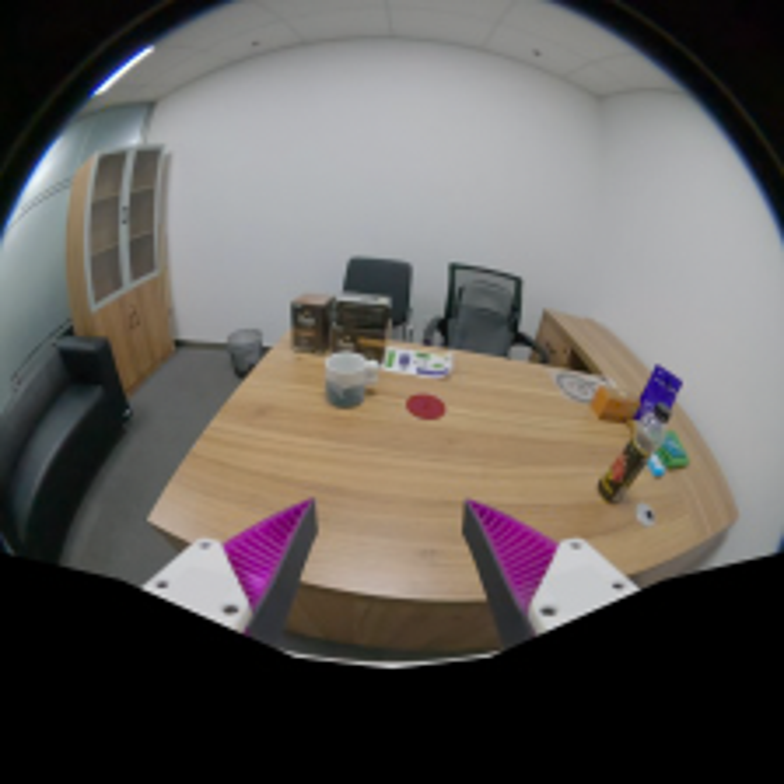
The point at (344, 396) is 1.3 in above the table.
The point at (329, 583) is 0.0 in above the table.
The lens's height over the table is 16.4 in.
